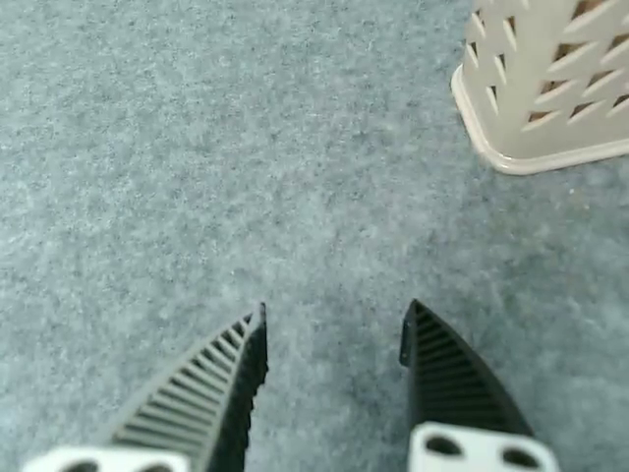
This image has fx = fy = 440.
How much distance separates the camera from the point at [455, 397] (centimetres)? 8.8
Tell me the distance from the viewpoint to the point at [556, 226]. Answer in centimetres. 16.5
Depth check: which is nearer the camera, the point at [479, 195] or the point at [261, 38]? point at [479, 195]
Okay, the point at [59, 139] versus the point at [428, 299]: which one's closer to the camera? point at [428, 299]
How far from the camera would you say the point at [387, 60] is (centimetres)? 21.4
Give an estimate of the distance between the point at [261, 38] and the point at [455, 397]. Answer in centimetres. 21.1
